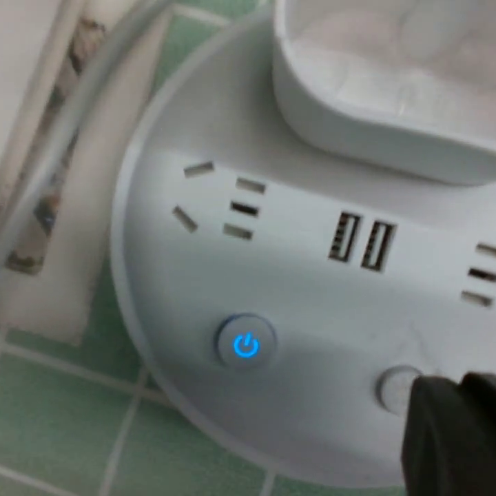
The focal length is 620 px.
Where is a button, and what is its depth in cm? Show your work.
Pixel: (244, 339)
Opposite edges: (216, 341), (275, 341)
Apparent span = 275 - 216 = 59 px
True span ≈ 1.6 cm
Depth = focal length · true span / apparent span = 620 · 1.6 / 59 = 16.8 cm
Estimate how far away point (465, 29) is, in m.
0.162
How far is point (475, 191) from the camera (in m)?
0.160
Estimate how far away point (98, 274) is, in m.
0.195
